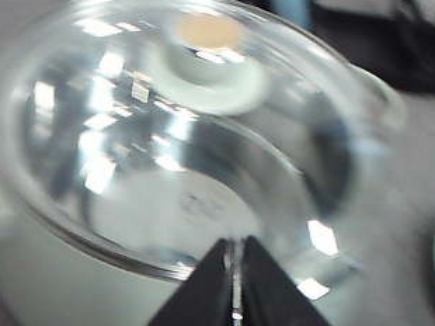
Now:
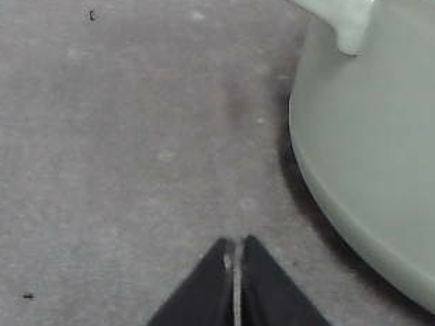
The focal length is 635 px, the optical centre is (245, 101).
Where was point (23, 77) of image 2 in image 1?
out of view
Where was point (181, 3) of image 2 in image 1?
out of view
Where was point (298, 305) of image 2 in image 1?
on the gripper
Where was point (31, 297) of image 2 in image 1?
out of view
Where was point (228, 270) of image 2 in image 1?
on the gripper
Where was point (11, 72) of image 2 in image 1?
out of view
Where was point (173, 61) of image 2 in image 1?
out of view
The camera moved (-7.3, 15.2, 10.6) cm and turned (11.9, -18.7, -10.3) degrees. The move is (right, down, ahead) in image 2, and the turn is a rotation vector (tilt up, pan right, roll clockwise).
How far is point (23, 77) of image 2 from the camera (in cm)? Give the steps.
In image 1: out of view, so can't triangulate
Depth by eye ≈ 38.0 cm
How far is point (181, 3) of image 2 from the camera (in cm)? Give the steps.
In image 1: out of view, so can't triangulate
Depth by eye ≈ 50.1 cm
